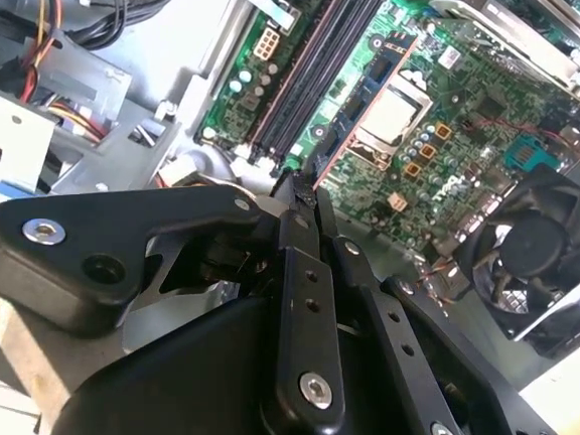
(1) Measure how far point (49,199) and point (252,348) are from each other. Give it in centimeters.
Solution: approx. 4.8 centimeters
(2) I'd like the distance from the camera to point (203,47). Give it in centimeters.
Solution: approx. 29.1 centimeters
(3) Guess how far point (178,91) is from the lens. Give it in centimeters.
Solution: approx. 30.6 centimeters
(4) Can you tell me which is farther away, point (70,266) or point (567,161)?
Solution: point (567,161)
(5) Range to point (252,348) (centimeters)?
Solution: approx. 7.4 centimeters
